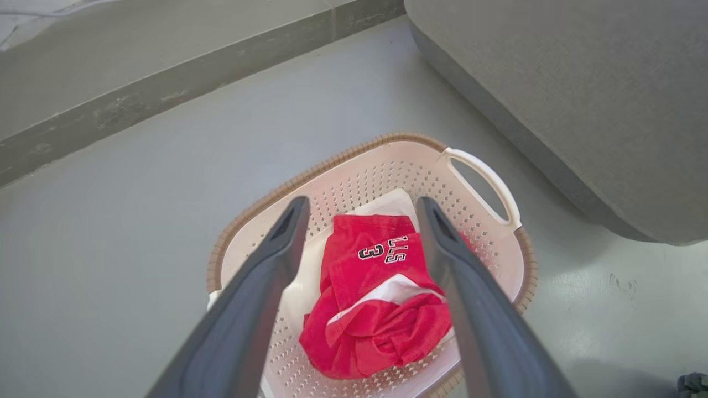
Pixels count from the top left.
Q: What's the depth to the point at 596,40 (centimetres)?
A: 25.2 cm
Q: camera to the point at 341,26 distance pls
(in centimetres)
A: 55.3 cm
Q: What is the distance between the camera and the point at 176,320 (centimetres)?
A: 35.0 cm
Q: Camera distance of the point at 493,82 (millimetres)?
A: 374 mm
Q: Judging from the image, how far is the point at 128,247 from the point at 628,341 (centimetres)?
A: 73.4 cm
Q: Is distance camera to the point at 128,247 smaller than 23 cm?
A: no
